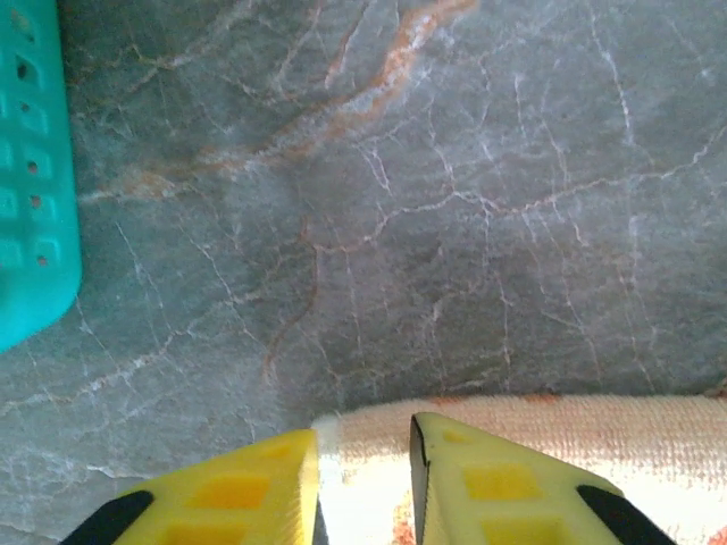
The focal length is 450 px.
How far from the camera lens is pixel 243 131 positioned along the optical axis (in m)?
0.116

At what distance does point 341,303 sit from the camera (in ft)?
0.375

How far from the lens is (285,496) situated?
64mm

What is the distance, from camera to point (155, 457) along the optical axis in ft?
0.416

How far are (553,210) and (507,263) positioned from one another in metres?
0.016

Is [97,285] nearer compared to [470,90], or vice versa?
[470,90]

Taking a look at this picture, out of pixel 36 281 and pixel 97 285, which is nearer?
pixel 36 281

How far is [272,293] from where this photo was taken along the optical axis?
117 millimetres

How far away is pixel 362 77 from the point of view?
0.361 ft

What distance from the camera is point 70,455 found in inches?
5.19

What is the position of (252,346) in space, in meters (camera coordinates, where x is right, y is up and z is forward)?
(-0.028, -0.020, 0.119)

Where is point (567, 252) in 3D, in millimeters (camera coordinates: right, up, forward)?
(49, 5, 104)

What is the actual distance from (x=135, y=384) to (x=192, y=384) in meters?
0.018

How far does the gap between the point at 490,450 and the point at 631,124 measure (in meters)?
0.079

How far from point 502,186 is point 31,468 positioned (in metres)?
0.158

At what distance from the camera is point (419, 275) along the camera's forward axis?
110mm

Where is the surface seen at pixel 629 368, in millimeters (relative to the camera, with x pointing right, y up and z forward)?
(63, -22, 103)

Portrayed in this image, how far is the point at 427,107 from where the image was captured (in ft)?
0.353

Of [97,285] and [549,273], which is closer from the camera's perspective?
[549,273]

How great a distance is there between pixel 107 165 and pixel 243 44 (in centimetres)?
5.0

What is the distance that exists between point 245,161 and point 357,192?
0.031 meters
